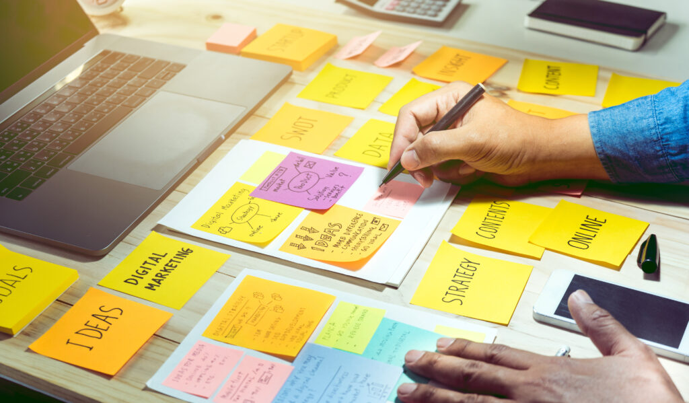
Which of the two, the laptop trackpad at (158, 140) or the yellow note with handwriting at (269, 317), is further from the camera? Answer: The laptop trackpad is more distant.
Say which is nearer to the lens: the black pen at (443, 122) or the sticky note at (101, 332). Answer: The sticky note, by the look of it.
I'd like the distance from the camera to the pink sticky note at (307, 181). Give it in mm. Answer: That's 836 mm.
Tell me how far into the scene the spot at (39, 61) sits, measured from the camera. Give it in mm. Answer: Somewhere near 967 mm.
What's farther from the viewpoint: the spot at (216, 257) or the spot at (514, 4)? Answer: I think the spot at (514, 4).
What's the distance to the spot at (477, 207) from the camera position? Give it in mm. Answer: 796 mm, roughly.
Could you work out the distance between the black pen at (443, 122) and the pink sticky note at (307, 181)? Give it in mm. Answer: That's roughly 127 mm.
